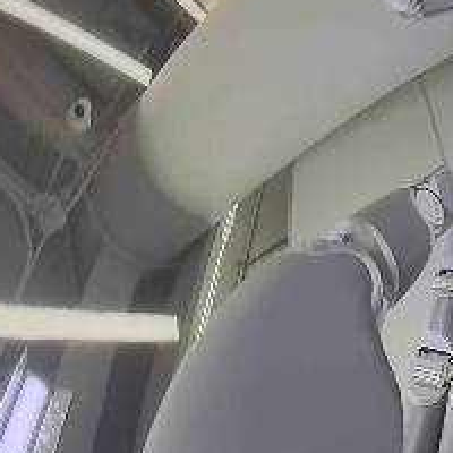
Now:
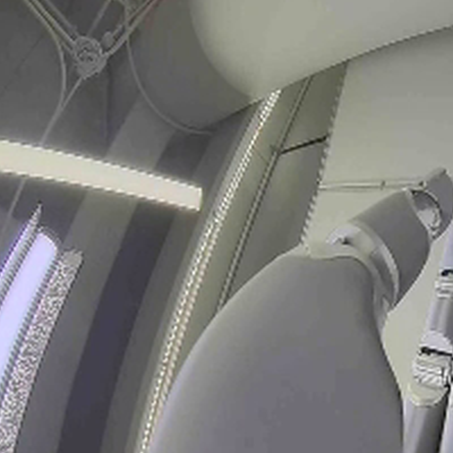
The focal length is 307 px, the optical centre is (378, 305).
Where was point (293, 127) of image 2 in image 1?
[254, 238]
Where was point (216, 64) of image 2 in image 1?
[171, 196]
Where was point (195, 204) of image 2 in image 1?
[173, 335]
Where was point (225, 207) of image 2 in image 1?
[202, 331]
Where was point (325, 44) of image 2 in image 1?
[268, 151]
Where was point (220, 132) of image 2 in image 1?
[186, 261]
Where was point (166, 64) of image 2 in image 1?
[125, 206]
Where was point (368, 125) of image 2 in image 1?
[322, 215]
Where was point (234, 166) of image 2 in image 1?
[204, 290]
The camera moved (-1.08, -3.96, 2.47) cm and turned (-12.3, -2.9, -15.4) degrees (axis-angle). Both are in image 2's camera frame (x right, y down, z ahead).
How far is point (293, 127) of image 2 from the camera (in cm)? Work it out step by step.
In image 1: (254, 238)
Lens distortion: too large to triangulate
Depth ≈ 203.5 cm
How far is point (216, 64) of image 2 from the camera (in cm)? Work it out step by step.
In image 1: (171, 196)
Lens distortion: too large to triangulate
Depth ≈ 136.0 cm
